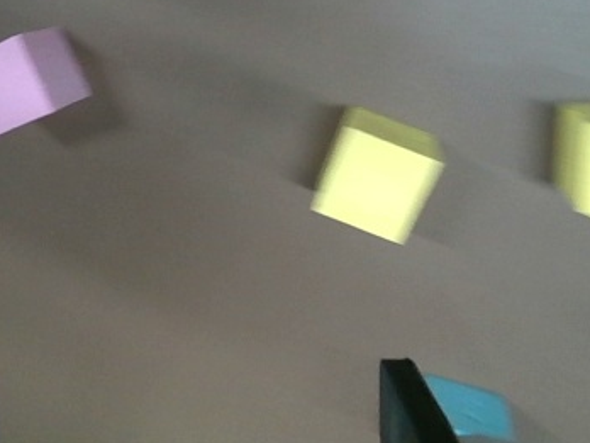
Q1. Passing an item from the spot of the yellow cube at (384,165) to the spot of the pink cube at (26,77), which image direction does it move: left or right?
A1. left

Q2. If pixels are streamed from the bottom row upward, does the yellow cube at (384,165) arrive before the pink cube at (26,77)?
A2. yes

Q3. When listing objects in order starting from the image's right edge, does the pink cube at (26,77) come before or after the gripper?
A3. after

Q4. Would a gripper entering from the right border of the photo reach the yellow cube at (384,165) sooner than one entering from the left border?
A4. yes

